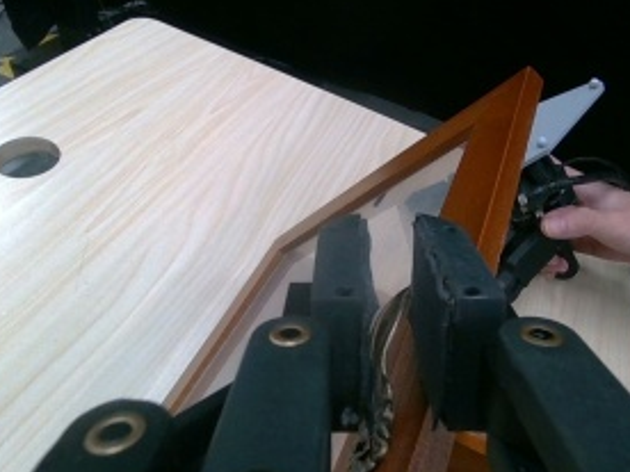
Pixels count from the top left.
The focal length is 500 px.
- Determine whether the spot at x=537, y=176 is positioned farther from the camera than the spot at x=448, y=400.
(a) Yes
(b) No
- a
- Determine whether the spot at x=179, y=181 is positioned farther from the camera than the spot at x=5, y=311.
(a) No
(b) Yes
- b
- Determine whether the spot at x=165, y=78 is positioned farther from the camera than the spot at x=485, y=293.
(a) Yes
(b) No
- a
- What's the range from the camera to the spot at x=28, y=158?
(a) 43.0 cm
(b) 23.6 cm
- a
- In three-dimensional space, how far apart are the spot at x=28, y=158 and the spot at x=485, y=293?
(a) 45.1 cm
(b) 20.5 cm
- a
